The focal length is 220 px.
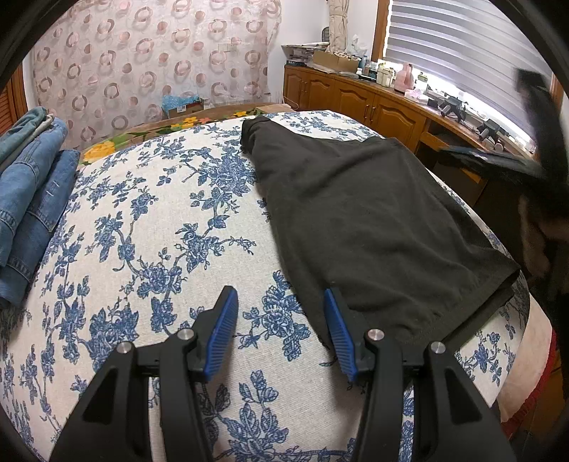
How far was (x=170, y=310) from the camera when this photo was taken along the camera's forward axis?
11.6 centimetres

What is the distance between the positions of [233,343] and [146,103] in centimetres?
205.7

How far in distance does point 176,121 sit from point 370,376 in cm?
138.0

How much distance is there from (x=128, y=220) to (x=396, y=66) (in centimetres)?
194.8

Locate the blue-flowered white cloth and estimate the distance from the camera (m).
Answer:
(149, 231), 0.155 m

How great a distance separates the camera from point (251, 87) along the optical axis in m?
1.695

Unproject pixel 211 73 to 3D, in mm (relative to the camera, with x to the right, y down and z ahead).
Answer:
(-624, -1417, 1445)

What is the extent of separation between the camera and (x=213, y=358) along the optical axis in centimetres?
6.9

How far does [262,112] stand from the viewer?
3.769 feet

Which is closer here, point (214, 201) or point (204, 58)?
point (214, 201)

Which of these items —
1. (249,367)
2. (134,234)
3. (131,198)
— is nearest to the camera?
(249,367)

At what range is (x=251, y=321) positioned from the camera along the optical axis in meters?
0.118

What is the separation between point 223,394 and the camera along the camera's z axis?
8.9 centimetres

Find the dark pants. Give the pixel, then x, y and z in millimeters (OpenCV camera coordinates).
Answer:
(363,216), at (63, -15, 162)

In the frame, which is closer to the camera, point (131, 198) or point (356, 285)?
point (356, 285)

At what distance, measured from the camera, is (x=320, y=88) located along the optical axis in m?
1.461

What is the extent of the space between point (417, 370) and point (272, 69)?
7.642ft

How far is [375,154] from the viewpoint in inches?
9.40

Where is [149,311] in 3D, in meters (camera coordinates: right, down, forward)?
(-0.084, 0.048, 0.113)
